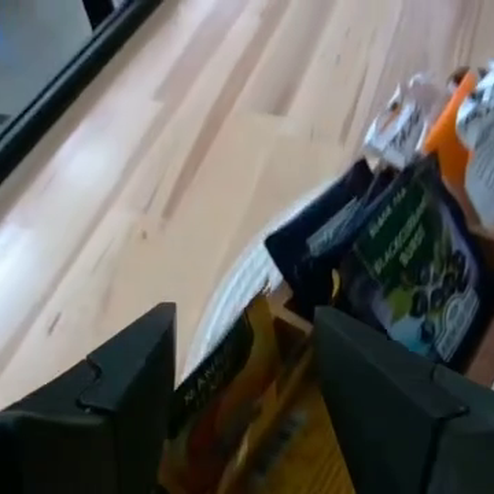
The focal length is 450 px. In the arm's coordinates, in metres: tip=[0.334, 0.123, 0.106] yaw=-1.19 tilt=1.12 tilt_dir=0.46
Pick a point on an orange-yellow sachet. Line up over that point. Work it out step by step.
Orange-yellow sachet: at (220, 398)
Where the gripper would land: (283, 475)
Offset right in the picture: about -0.017 m
Offset up in the picture: about 0.006 m
Picture right, in the arm's axes = (cos(yaw), sin(yaw)) = (cos(-1.19), sin(-1.19)) = (0.372, -0.928)
Picture up, in the arm's axes = (-sin(yaw), cos(yaw)) = (0.928, 0.372)
Move = offset right * picture right + offset up * picture up = -0.017 * (0.372, -0.928) + 0.006 * (0.928, 0.372) = (-0.001, 0.018) m
Target = tip + move = (0.334, 0.123) + (-0.001, 0.018) = (0.333, 0.141) m
Distance to move = sqrt((-0.001)^2 + 0.018^2) = 0.018 m
Already lined up (within 0.02 m)? 0.018 < 0.02, so yes
